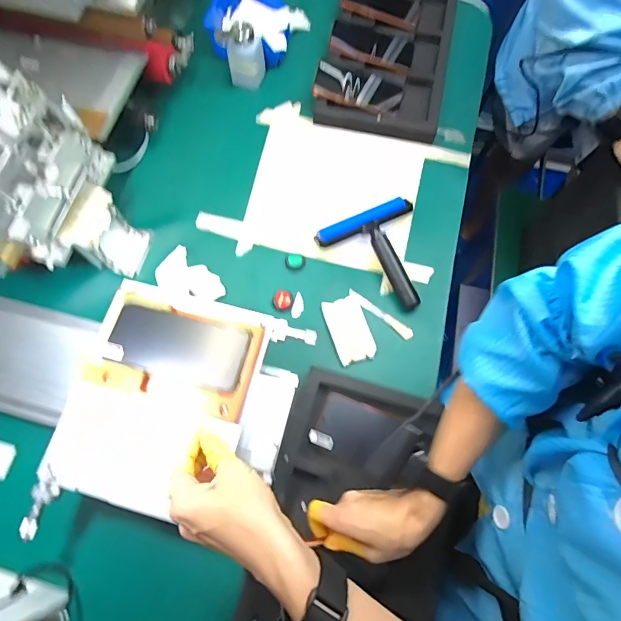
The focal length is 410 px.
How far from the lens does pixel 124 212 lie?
2.134ft

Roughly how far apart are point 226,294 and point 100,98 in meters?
0.34

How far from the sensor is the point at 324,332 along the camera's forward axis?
0.60 m

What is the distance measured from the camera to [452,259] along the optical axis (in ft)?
2.11

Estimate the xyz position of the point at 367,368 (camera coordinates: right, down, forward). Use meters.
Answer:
(0.081, 0.082, 0.577)

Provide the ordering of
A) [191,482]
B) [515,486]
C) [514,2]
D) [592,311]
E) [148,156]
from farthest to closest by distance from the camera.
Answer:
[514,2], [148,156], [515,486], [191,482], [592,311]

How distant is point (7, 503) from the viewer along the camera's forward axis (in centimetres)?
52.1

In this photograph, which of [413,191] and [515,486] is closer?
[515,486]

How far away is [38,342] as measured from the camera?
517 millimetres

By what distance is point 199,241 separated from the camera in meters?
0.64

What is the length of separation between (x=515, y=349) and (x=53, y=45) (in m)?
0.75

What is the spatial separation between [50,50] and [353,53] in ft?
1.58

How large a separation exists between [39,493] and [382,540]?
0.36 metres

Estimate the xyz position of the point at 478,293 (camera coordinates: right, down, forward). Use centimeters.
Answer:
(50.6, -5.1, 122.1)

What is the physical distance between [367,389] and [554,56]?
0.49m

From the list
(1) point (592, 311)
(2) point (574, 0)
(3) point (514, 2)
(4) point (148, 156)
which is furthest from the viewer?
(3) point (514, 2)

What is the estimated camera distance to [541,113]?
80.9 cm

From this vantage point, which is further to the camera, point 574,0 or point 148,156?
point 148,156

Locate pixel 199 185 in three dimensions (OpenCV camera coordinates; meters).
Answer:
(-0.193, -0.217, 0.706)

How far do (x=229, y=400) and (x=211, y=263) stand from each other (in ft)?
0.86

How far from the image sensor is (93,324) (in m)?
0.53

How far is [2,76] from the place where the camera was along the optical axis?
1.651 feet

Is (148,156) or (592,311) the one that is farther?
(148,156)
